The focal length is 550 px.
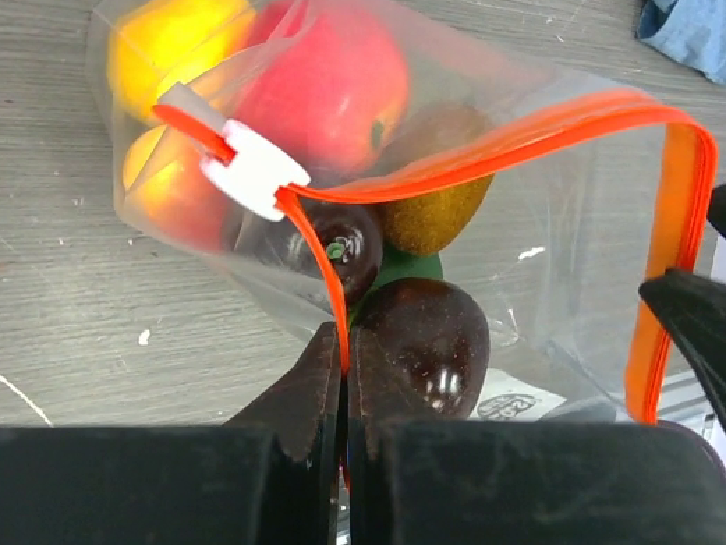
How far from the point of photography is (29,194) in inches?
10.68

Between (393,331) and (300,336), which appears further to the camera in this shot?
(300,336)

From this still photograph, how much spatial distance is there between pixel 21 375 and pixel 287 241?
0.632 ft

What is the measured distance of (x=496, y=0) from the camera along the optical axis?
383 mm

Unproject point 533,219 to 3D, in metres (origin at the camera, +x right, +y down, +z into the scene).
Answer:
(0.140, -0.044, 0.455)

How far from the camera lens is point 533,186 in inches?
17.60

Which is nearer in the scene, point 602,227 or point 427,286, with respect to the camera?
point 427,286

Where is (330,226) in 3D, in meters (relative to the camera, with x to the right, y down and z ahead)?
(-0.012, -0.017, 0.200)

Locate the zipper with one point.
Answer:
[517, 147]

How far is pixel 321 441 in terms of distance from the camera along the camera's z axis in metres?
0.074

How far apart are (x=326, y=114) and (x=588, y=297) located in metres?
0.374

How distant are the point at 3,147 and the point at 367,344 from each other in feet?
0.774

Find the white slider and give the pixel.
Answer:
[252,167]

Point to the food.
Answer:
(323, 78)

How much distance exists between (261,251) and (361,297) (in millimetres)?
44

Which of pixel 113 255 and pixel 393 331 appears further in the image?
pixel 113 255

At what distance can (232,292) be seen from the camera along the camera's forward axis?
13.28 inches

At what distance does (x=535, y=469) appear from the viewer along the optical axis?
3.3 centimetres

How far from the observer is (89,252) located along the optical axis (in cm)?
29.2

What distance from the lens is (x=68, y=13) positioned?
26.1 cm
